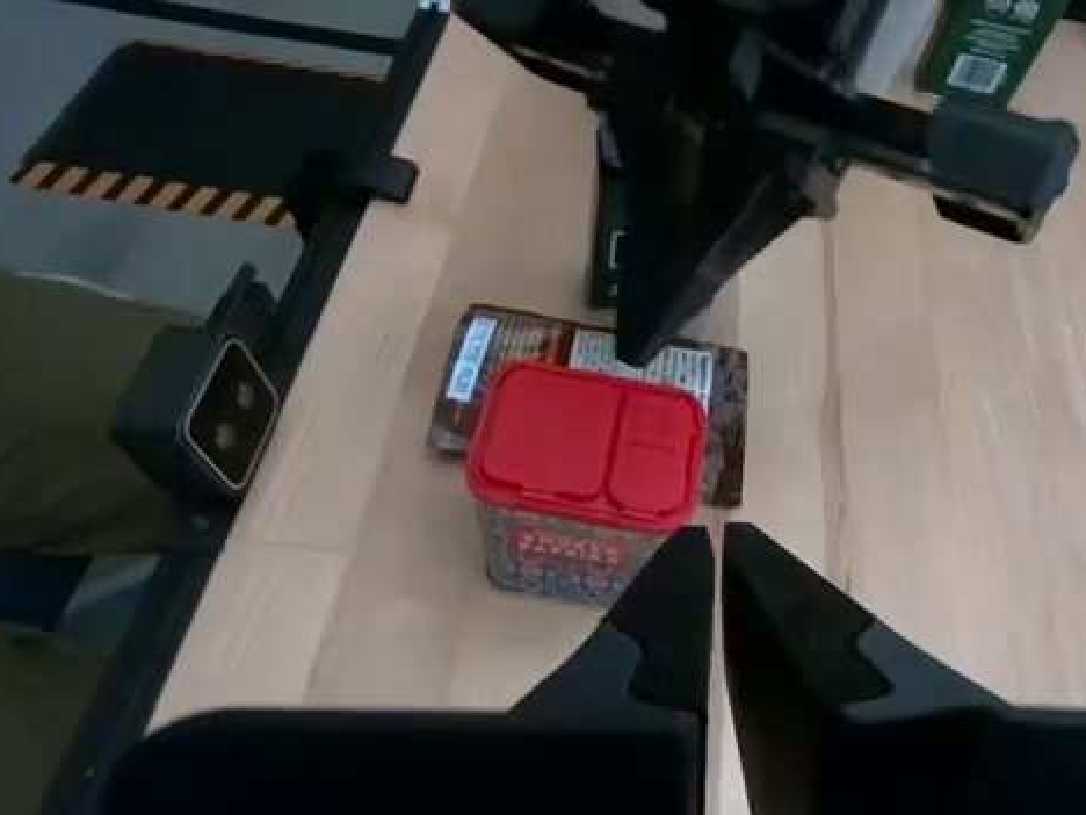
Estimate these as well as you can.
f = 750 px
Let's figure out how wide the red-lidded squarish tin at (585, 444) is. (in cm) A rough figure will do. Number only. 6
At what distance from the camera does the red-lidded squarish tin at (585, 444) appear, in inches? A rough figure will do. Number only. 8
